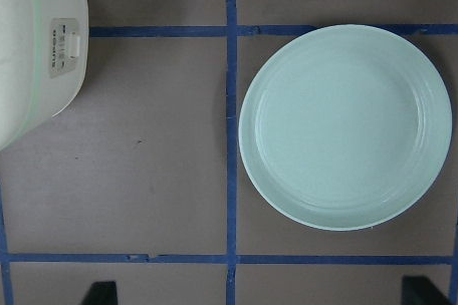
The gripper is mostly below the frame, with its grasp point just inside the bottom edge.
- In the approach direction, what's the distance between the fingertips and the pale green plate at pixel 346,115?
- For the fingertips to be even with the pale green plate at pixel 346,115, the arm must advance 299 millimetres.
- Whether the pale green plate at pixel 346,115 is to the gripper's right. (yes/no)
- yes
